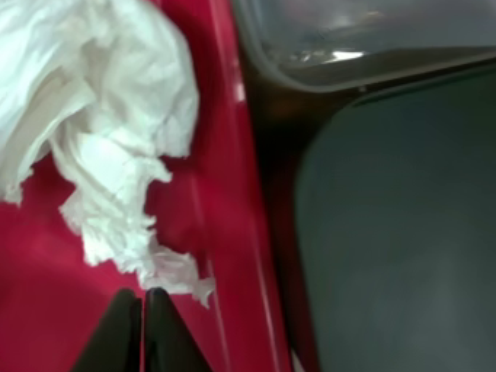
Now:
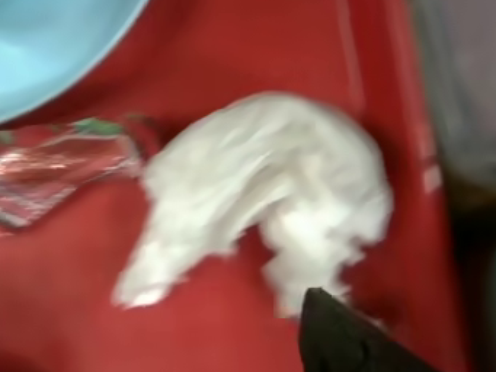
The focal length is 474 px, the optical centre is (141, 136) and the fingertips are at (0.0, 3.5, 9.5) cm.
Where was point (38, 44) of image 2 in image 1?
out of view
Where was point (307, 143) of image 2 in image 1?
[106, 28]
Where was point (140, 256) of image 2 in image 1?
out of view
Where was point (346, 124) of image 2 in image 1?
[150, 3]
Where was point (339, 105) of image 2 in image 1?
out of view
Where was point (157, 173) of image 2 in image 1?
out of view
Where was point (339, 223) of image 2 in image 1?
[146, 137]
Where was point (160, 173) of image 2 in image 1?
out of view
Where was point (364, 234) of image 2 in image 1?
[173, 149]
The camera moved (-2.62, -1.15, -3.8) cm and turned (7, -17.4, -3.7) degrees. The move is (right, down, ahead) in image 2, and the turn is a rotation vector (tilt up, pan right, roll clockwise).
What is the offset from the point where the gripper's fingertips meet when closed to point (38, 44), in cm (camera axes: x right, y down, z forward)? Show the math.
In image 1: out of view, so can't triangulate
Estimated depth ~ 17.3 cm
Right of the camera = (x - centre x) * depth / focal length = (38 - 141) * 17.3 / 474 = -3.8 cm
Down from the camera = (y - centre y) * depth / focal length = (44 - 136) * 17.3 / 474 = -3.4 cm
From the fingertips = (right, down, depth) - fingertips = (-3.8, -3.4, 17.3) - (0.0, 3.5, 9.5) = (-3.8, -6.9, 7.8) cm
Between the fingers? no
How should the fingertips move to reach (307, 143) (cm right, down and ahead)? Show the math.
In image 1: (106, 28)
Lens distortion: small
Corrected for the turn = (106, 28) rotated by (-7, 17.4, 3.7) degrees = (257, 89)
Parallax in y = 89 - 143 = -54 px
Pixels from centre = 89 - 136 = -47 px
Depth = (focal length * move down - pixels from centre * move ahead) / parallax = (474 * (-1.15) - (-47) * (-3.8)) / (-54) = (-545.1 - 178.6) / (-54) = -723.7 / (-54) = 13.4 cm
Right of the camera = (x - centre x) * depth / focal length = (307 - 141) * 13.4 / 474 = 4.7 cm
Down from the camera = (y - centre y) * depth / focal length = (143 - 136) * 13.4 / 474 = 0.2 cm
From the fingertips = (right, down, depth) - fingertips = (4.7, 0.2, 13.4) - (0.0, 3.5, 9.5) = (4.7, -3.3, 3.9) cm
Between the fingers? no
